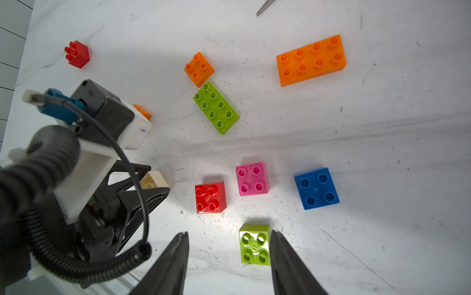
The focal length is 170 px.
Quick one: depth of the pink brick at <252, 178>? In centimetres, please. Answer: 17.8 cm
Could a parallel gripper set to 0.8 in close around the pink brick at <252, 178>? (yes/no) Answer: no
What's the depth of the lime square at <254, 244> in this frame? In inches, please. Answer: 6.8 in
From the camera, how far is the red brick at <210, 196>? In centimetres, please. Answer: 19.5 cm
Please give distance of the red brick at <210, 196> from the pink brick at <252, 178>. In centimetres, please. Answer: 5.6 cm
